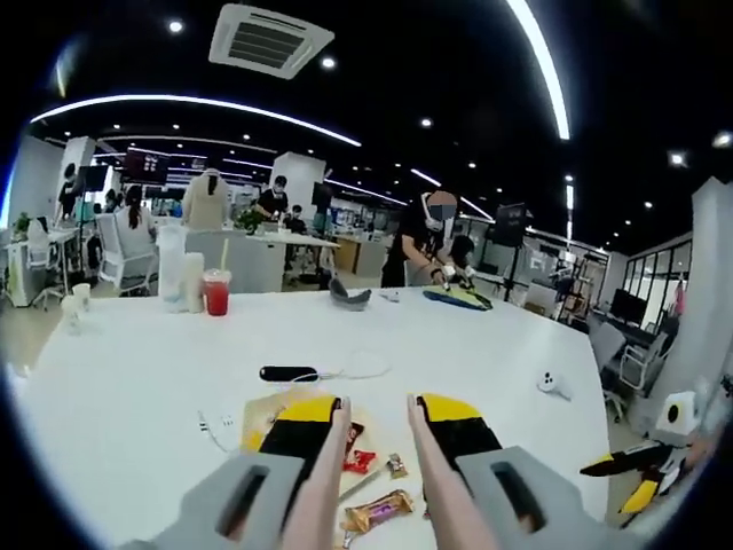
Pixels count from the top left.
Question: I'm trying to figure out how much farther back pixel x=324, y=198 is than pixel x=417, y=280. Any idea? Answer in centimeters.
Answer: 200.1

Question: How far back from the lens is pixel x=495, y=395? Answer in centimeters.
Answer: 49.1

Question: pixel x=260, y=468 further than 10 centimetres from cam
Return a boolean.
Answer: false

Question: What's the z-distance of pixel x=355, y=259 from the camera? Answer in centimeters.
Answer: 470.3

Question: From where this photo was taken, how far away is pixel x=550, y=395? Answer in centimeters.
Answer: 48.9

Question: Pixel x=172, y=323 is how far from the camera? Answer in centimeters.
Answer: 47.8

